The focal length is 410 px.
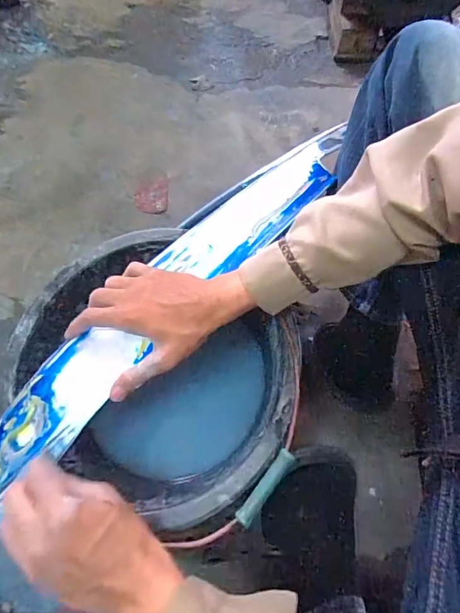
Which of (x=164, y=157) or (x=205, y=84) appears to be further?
(x=205, y=84)

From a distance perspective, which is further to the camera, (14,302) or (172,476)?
(14,302)

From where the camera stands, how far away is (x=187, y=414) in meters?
0.594

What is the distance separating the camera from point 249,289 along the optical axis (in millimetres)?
402

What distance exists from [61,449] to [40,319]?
158 millimetres

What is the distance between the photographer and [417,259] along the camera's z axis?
0.402 metres

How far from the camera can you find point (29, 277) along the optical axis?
799 mm

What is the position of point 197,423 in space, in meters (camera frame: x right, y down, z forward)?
(-0.042, 0.153, 0.593)

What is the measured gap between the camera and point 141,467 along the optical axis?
1.820 feet

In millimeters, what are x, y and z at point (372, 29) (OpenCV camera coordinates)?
(344, -671, 870)

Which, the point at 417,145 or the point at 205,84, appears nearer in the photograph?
the point at 417,145

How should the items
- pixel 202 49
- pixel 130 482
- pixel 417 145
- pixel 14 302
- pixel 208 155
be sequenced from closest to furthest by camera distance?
1. pixel 417 145
2. pixel 130 482
3. pixel 14 302
4. pixel 208 155
5. pixel 202 49

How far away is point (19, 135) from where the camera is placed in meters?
0.915

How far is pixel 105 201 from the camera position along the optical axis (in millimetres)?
839

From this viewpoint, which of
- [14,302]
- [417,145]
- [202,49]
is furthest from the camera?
[202,49]

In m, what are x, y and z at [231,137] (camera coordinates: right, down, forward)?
(0.005, -0.394, 0.892)

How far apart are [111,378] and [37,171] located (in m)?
0.634

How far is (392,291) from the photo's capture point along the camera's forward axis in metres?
0.537

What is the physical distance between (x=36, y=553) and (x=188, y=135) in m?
0.787

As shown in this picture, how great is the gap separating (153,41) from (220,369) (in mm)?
907

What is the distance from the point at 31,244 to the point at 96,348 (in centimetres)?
47.7

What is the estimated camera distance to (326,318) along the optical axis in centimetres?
60.1

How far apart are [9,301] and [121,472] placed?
1.405ft
